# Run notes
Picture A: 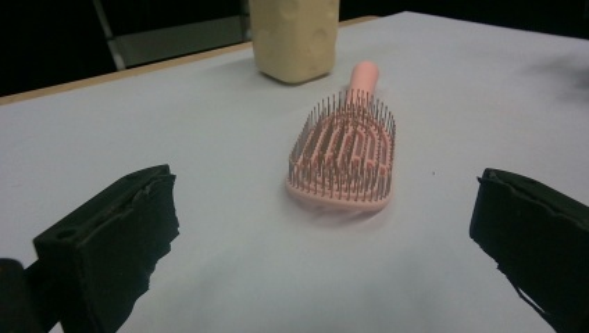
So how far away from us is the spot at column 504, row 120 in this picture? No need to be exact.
289 mm
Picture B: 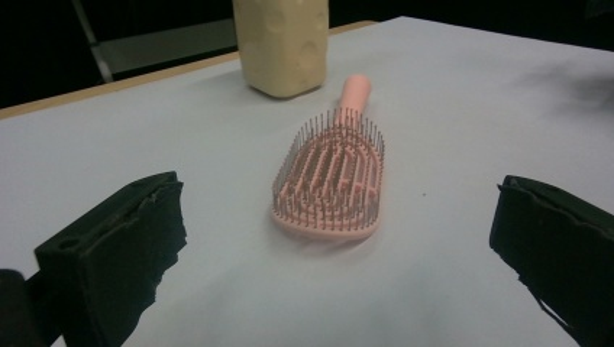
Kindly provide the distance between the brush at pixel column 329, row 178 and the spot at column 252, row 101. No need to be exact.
177 mm
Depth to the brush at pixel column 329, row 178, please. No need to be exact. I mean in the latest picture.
222 mm
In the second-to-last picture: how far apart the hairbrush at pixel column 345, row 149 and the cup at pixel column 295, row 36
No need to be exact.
162 mm
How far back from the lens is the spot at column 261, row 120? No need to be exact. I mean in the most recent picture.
322 mm
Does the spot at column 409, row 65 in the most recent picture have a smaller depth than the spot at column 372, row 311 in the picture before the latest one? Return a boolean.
false
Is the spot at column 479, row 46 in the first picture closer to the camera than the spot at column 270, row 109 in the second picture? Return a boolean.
false
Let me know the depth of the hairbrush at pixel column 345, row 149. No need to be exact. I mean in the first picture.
223 mm
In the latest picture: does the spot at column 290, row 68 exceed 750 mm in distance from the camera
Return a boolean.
false
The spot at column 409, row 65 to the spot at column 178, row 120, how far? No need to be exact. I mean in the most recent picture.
315 mm
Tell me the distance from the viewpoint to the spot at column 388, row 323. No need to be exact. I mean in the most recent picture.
157 mm
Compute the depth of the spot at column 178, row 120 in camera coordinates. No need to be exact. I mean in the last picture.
324 mm
